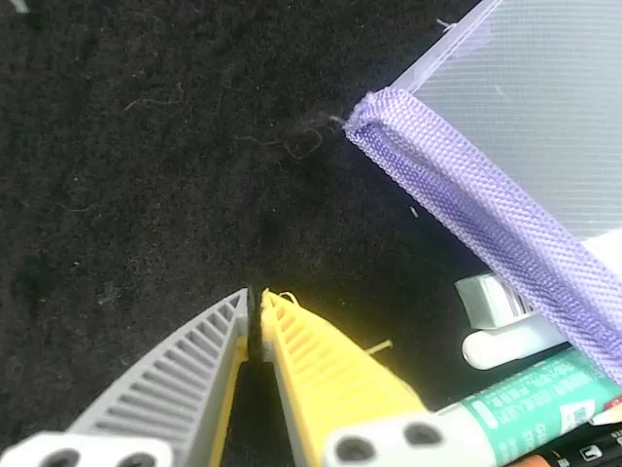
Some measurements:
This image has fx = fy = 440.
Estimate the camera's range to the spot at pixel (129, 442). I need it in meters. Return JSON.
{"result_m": 0.070}

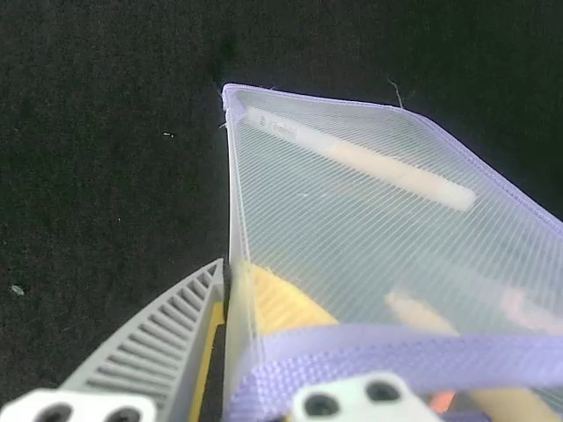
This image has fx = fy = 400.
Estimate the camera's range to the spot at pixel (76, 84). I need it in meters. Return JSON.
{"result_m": 0.237}

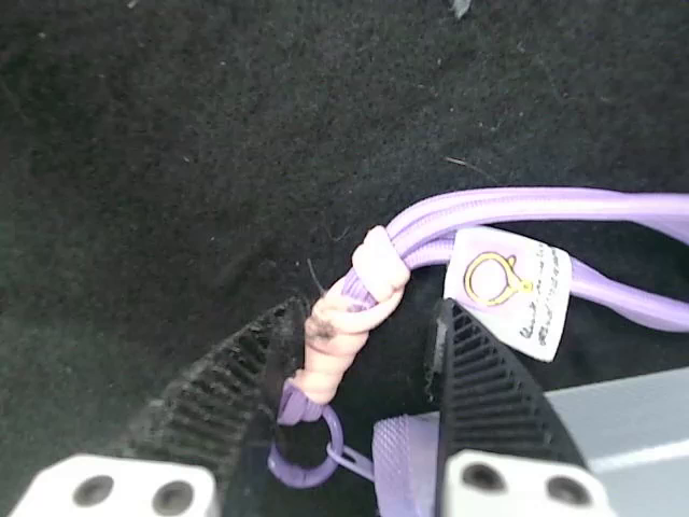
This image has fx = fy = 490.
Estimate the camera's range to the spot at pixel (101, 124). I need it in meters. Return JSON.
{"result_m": 0.137}

